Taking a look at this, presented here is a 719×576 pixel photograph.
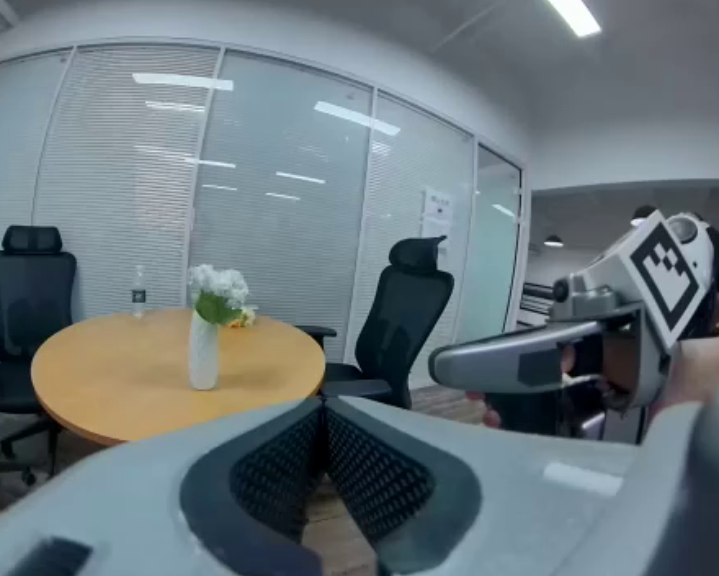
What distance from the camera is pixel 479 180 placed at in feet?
7.336

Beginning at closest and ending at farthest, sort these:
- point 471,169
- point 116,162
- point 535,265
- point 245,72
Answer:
point 116,162
point 245,72
point 471,169
point 535,265

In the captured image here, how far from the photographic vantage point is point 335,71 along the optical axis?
4.531 ft

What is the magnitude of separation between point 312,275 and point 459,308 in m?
1.455

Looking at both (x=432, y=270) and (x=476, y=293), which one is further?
(x=476, y=293)

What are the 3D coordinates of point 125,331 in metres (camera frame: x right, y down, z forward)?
(-0.861, 0.172, 0.669)

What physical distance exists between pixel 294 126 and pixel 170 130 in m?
0.762

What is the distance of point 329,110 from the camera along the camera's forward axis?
143.6 cm

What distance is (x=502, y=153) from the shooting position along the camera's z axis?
2.322 metres

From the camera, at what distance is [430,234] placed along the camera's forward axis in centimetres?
195.6

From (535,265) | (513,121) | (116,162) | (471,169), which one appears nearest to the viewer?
(116,162)

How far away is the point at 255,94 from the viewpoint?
3.940 ft

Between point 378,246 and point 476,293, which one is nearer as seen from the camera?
point 378,246

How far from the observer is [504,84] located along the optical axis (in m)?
2.273

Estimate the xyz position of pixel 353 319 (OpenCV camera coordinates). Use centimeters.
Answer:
(-3.9, 22.8, 175.5)

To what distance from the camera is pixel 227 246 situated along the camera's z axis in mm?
1291

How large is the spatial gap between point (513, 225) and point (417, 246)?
2251 mm

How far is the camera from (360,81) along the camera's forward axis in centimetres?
147.5

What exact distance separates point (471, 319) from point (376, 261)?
1314 mm

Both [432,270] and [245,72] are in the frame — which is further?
[245,72]

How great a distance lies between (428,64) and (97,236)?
2.882 m

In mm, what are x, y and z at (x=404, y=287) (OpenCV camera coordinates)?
(202, -3, 1108)

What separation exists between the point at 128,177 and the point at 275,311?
3.946 ft
